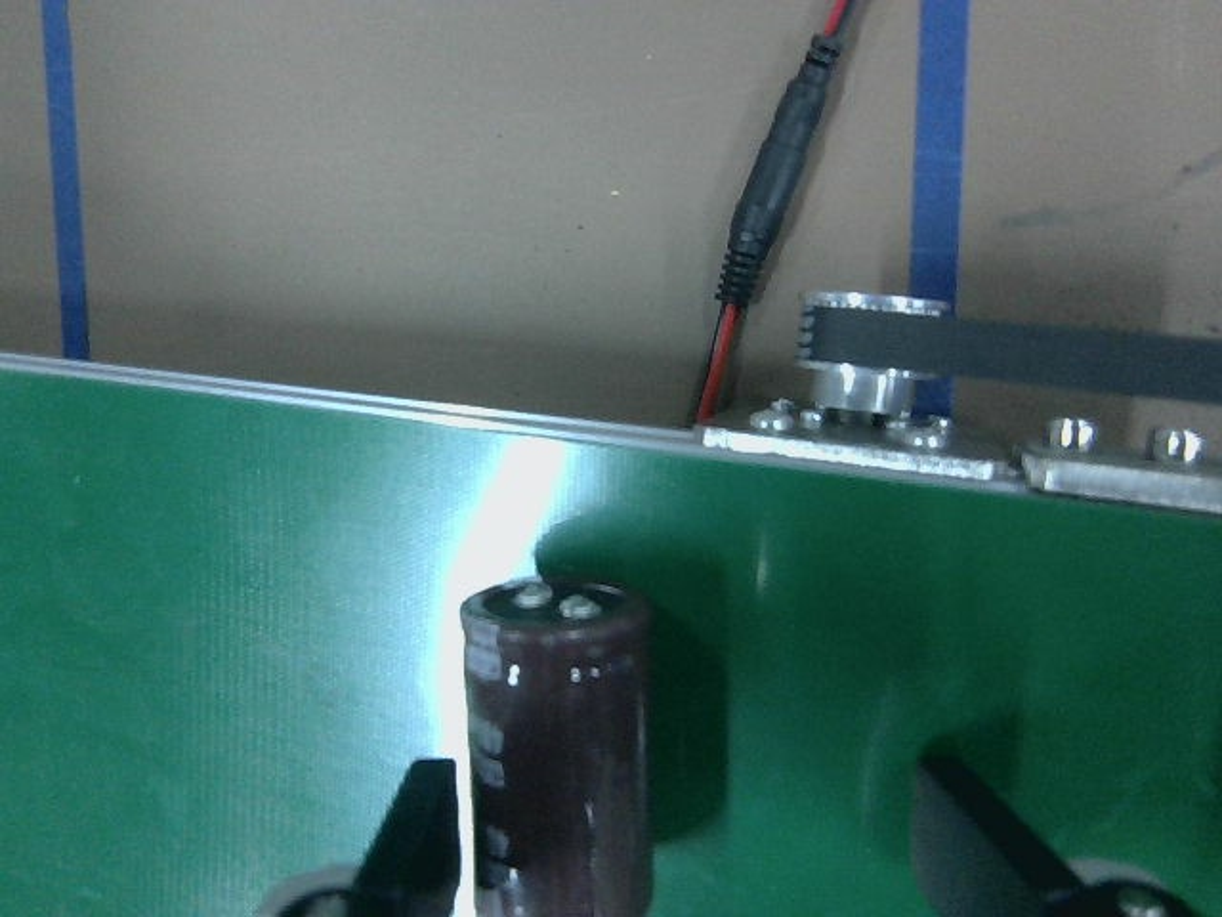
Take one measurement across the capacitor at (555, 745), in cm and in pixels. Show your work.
Actual size ≈ 2.8 cm
Endpoints: (467, 746), (645, 744)
Apparent size = √((645 − 467)² + (746 − 744)²) = 178 px
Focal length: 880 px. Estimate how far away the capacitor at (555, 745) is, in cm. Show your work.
Depth = focal length × actual size / apparent size = 880 × 2.8 / 178 = 13.8 cm
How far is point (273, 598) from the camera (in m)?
0.18
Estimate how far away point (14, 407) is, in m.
0.19
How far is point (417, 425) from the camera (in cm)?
16.3
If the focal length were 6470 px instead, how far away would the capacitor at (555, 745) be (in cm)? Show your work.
Depth = focal length × actual size / apparent size = 6470 × 2.8 / 178 = 101.8 cm
